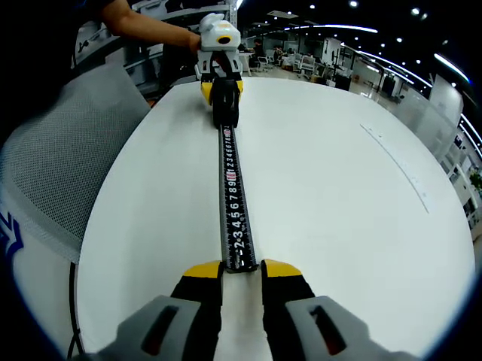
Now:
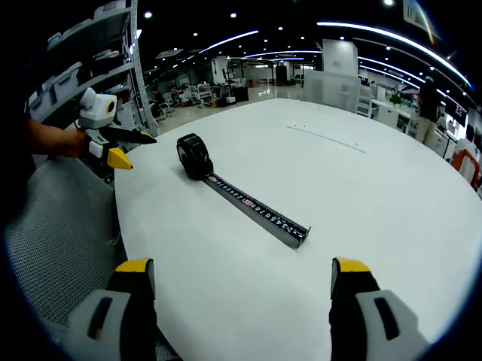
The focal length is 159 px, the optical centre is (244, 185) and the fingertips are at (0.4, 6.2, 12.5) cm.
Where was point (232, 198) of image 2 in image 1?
[222, 161]
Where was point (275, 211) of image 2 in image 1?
[246, 206]
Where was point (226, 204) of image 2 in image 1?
[214, 165]
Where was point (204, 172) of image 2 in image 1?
[225, 122]
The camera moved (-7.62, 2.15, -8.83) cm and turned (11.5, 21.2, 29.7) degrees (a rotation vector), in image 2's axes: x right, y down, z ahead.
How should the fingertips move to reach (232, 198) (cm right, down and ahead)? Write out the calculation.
Match in image 1: (222, 161)
Lens distortion: small
Without the rotation = (222, 161) rotated by (-11.5, -21.2, -29.7) degrees = (156, 223)
Shift in x = 156 - 232 = -76 px
Pixels from centre = 156 - 244 = -88 px
Depth = (focal length * move right - pixels from centre * move ahead) / shift = (159 * (-7.62) - (-88) * (-8.83)) / (-76) = (-1211.58 - 777.04) / (-76) = -1988.62 / (-76) = 26.2 cm
Right of the camera = (x - centre x) * depth / focal length = (232 - 244) * 26.2 / 159 = -2.0 cm
Down from the camera = (y - centre y) * depth / focal length = (198 - 185) * 26.2 / 159 = 2.1 cm
Offset = (right, down, depth) - fingertips = (-2.0, 2.1, 26.2) - (0.4, 6.2, 12.5) = (-2.4, -4.1, 13.7) cm
Is that point where the fingertips would close? no
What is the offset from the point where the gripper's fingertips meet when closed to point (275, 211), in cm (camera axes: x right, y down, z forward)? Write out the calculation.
Match in image 1: (246, 206)
Lens distortion: small
Without the rotation = (246, 206) rotated by (-11.5, -21.2, -29.7) degrees = (206, 253)
Shift in x = 206 - 275 = -69 px
Pixels from centre = 206 - 244 = -38 px
Depth = (focal length * move right - pixels from centre * move ahead) / shift = (159 * (-7.62) - (-38) * (-8.83)) / (-69) = (-1211.58 - 335.54) / (-69) = -1547.12 / (-69) = 22.4 cm
Right of the camera = (x - centre x) * depth / focal length = (275 - 244) * 22.4 / 159 = 4.4 cm
Down from the camera = (y - centre y) * depth / focal length = (211 - 185) * 22.4 / 159 = 3.7 cm
Offset = (right, down, depth) - fingertips = (4.4, 3.7, 22.4) - (0.4, 6.2, 12.5) = (4.0, -2.5, 9.9) cm
Is that point where the fingertips would close? no
